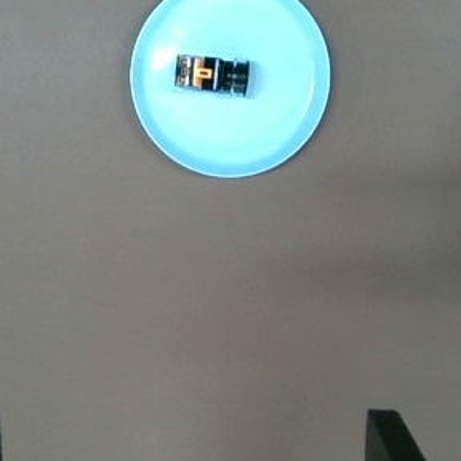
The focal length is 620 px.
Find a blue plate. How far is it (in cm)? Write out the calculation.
Position in the image: (223, 16)
Endpoints: (130, 76), (328, 76)
Apparent size = 328 - 130 = 198 px
True size: about 18.5 cm
Depth = focal length * true size / apparent size = 620 * 18.5 / 198 = 57.9 cm
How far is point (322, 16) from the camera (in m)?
0.581
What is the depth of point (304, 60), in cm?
57.9
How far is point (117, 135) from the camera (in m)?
0.605
